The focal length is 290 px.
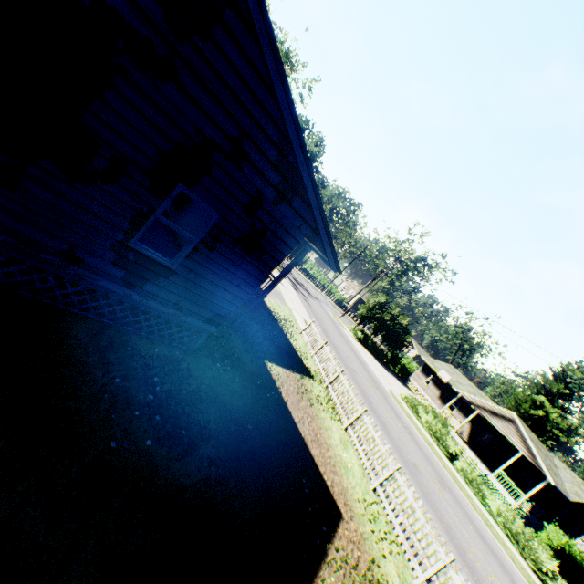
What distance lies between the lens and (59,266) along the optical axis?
5.27 metres

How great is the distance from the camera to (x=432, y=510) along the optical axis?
1257 cm

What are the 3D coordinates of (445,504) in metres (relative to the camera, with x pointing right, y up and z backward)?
(7.63, -10.52, -14.48)

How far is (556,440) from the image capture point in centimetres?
6041

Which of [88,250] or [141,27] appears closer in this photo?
[141,27]

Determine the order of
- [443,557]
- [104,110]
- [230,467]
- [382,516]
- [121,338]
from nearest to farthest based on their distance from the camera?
1. [104,110]
2. [230,467]
3. [121,338]
4. [443,557]
5. [382,516]

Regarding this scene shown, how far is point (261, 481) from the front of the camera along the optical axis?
634 cm

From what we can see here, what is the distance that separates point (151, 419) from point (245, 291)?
356 centimetres

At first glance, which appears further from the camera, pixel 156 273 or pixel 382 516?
pixel 382 516

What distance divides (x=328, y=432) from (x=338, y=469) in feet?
5.25

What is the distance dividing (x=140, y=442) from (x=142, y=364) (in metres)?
1.84

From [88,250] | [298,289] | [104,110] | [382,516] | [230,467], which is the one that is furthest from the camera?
[298,289]

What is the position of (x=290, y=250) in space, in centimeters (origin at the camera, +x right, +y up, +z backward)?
(-4, 107, -754)

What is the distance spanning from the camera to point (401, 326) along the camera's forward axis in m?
41.6

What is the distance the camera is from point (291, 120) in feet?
17.0

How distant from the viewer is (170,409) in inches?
232

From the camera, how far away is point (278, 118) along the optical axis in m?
5.56

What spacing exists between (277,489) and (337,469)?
11.0ft

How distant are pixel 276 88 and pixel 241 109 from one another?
2.52 feet

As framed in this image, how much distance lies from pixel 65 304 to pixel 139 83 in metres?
4.35

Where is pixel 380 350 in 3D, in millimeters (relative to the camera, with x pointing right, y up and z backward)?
(12835, -8579, -42562)

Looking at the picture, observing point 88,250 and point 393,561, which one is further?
point 393,561

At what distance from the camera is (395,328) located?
39844mm
